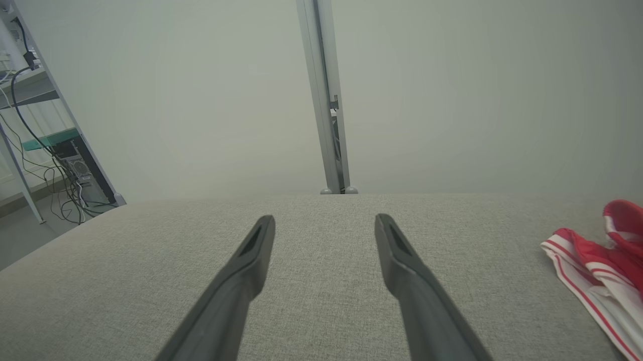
which is nearer, pixel (386, 28) or the computer tower at (83, 173) Pixel (386, 28).
please estimate depth for pixel (416, 302) Approximately 71 millimeters.
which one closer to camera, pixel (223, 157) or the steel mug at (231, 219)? Steel mug not found.
